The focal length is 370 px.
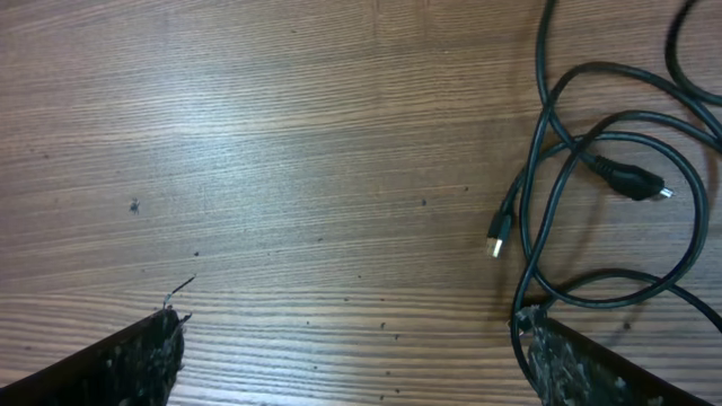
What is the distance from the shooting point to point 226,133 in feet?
0.93

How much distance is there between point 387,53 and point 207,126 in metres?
0.15

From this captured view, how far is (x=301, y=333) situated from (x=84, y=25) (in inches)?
11.89

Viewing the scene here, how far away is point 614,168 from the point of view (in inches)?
9.55

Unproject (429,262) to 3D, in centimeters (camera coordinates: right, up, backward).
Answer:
(4.9, -4.3, -26.9)

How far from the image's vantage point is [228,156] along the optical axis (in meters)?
0.28

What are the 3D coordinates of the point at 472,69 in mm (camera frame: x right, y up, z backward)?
(77, 95, -256)

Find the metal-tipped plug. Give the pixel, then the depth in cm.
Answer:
(495, 241), 25.9 cm

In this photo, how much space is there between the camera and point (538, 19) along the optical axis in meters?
0.25

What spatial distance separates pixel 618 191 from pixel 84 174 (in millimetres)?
409

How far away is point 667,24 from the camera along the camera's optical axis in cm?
23.9

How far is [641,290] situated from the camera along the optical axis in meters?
0.25

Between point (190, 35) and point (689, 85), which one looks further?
point (190, 35)

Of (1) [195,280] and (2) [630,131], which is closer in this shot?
(2) [630,131]

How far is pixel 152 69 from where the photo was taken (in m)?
0.29

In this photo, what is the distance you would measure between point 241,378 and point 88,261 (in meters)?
0.16

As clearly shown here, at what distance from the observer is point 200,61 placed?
281 millimetres
